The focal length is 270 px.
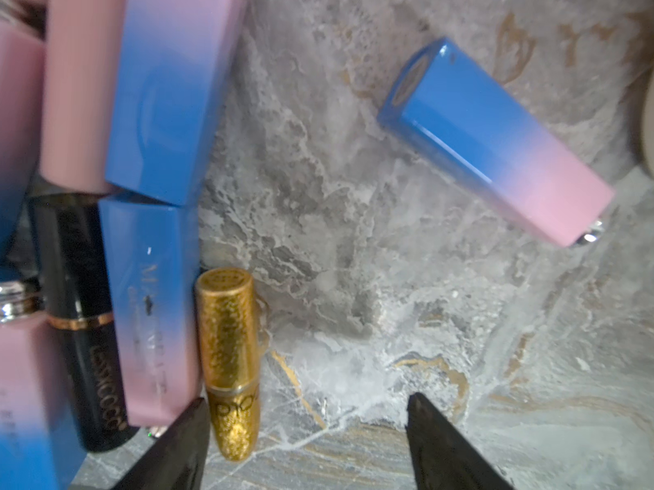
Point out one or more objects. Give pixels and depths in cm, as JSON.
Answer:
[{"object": "lone blue-and-pink lipstick", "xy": [493, 140], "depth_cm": 7.5}, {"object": "gold lipstick", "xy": [230, 361], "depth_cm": 8.1}, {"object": "black lipstick", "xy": [85, 339], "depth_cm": 7.2}, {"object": "table", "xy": [391, 297], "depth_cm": 10.7}]

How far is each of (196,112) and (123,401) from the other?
0.280ft

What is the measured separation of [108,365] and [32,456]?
0.139 feet

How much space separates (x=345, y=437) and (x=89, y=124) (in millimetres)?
144

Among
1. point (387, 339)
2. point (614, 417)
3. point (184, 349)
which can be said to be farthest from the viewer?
point (614, 417)

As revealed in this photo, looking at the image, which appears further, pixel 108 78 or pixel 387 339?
pixel 387 339

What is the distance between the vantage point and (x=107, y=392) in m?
0.08

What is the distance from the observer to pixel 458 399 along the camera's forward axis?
0.13m

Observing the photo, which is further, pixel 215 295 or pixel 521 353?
pixel 521 353

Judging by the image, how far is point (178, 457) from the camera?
2.68 inches

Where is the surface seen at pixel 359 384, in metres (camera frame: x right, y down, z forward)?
(0.014, 0.057, 0.119)

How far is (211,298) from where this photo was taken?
0.246ft

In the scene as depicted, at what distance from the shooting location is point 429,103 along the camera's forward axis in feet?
0.23

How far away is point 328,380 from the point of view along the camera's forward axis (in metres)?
0.12

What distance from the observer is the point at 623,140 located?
104 millimetres

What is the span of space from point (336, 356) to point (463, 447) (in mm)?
52

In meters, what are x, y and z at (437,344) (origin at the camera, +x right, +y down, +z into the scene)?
(0.046, 0.039, 0.119)

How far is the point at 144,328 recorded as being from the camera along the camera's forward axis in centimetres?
7.4
